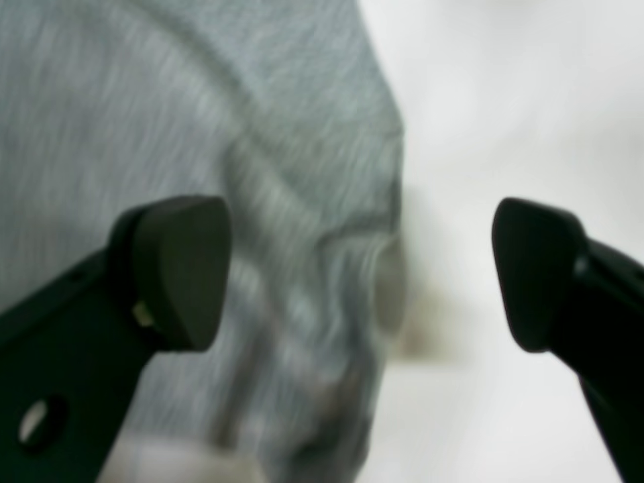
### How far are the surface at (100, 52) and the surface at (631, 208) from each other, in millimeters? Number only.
265

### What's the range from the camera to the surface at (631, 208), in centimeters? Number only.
14.9

